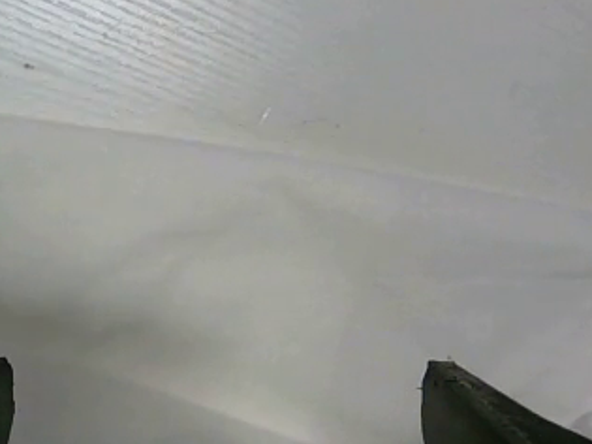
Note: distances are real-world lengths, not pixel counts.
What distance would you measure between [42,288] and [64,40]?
0.079m

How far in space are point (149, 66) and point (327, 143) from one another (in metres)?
0.072

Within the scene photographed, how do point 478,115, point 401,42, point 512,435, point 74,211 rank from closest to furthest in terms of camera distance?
point 512,435 < point 74,211 < point 401,42 < point 478,115

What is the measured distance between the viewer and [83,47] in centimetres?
22.9

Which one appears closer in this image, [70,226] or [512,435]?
[512,435]

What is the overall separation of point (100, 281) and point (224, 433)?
80 mm

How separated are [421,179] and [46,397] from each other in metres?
0.165

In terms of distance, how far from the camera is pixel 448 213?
0.308 meters

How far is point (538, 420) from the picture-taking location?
0.109m

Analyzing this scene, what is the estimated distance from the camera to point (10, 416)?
145mm

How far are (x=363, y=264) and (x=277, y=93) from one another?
0.250 ft

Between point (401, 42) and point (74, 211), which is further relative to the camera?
point (401, 42)

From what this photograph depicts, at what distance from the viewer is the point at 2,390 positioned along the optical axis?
14.1 cm

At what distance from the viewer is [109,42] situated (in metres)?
0.233

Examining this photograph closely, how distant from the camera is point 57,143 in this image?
230 millimetres

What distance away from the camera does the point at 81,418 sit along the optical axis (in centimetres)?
25.0

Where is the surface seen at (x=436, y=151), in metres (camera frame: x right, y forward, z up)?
(0.055, 0.300, 0.027)

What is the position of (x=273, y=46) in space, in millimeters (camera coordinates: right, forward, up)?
(-8, 259, 60)

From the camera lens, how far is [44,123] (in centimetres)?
22.7

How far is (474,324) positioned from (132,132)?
6.83 inches

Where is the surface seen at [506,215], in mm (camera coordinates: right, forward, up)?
(89, 323, 2)

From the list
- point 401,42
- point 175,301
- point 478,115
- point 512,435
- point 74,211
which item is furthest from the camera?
point 478,115

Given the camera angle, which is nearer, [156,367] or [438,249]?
[156,367]
